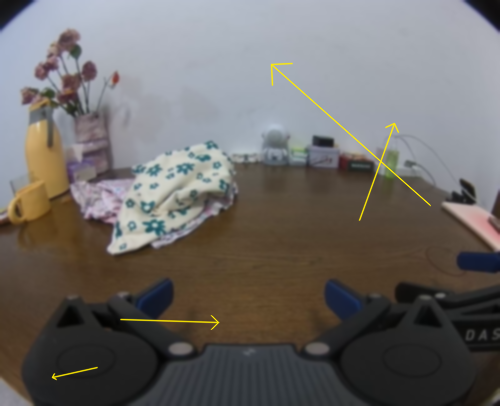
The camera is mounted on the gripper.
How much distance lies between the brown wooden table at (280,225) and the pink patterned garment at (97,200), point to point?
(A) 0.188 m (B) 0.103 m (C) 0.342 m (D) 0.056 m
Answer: (C)
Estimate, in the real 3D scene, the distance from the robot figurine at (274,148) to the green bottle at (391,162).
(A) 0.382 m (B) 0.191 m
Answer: (A)
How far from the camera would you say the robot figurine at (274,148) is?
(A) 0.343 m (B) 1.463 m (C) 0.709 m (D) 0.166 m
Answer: (C)
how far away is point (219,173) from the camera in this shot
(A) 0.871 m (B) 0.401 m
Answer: (B)
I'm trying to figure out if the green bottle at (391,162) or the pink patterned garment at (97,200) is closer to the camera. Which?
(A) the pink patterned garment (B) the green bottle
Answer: (A)
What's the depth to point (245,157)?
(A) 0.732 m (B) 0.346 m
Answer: (A)
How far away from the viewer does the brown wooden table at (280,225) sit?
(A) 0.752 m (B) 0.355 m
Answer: (B)
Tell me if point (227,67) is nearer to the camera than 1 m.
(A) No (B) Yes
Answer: (B)
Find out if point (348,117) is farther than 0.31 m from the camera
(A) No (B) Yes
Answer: (B)
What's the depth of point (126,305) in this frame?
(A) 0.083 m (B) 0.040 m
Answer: (A)
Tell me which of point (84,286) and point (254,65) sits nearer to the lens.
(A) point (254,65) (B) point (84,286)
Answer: (B)
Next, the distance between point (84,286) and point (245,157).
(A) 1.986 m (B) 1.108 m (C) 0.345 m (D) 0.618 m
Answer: (D)
